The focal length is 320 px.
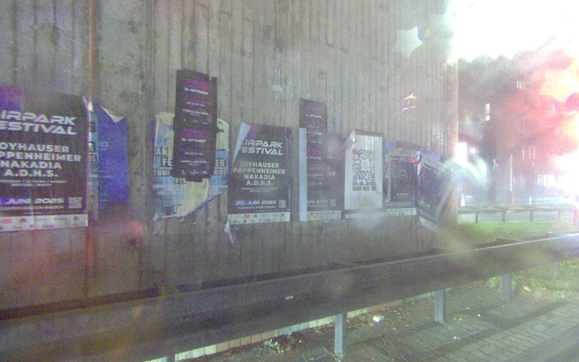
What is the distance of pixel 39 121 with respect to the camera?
210 centimetres

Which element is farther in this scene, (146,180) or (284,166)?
(284,166)

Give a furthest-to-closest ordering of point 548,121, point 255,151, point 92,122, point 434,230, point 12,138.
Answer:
1. point 548,121
2. point 434,230
3. point 255,151
4. point 92,122
5. point 12,138

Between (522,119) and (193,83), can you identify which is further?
(522,119)

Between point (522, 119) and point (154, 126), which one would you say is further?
point (522, 119)

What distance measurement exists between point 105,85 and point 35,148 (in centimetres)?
58

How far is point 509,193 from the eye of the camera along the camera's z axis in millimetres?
35597

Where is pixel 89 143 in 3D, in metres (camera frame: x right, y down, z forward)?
(-1.37, -0.25, 2.25)

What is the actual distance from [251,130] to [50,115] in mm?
1412

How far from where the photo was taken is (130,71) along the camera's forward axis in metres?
2.40

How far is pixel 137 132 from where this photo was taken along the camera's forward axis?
241cm

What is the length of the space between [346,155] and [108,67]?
2222 millimetres

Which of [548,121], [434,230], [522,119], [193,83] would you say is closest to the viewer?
[193,83]

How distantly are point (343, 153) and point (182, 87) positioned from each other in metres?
1.68

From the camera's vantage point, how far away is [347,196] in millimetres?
3379

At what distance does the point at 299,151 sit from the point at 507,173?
40890mm

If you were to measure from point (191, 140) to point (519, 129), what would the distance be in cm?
5508

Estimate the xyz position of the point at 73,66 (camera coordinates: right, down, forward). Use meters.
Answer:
(-1.41, -0.72, 2.16)

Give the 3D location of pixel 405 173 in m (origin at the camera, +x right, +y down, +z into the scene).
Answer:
(1.40, -0.09, 3.86)

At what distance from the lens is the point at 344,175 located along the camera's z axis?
337 centimetres

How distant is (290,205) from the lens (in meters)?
3.02

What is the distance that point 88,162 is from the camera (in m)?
2.23

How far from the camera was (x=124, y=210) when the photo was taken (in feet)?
7.72
